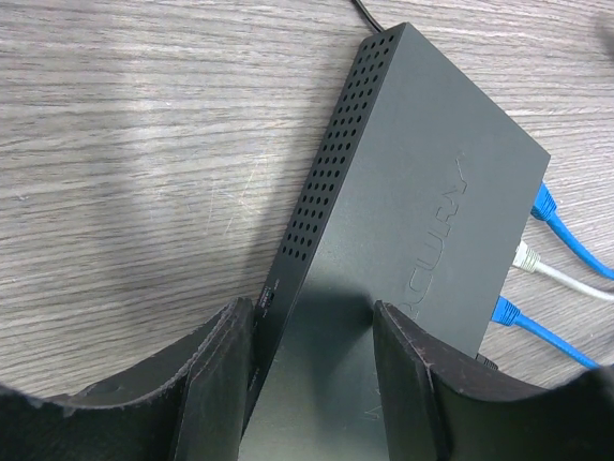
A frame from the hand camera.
if the hand moves 7 centimeters straight ahead, does it still fall short of the switch at (406,183)
(Y/N)
Answer:
N
Sideways distance, fingertips to the switch at (406,183) (centimetres)?
Answer:
3.4 right
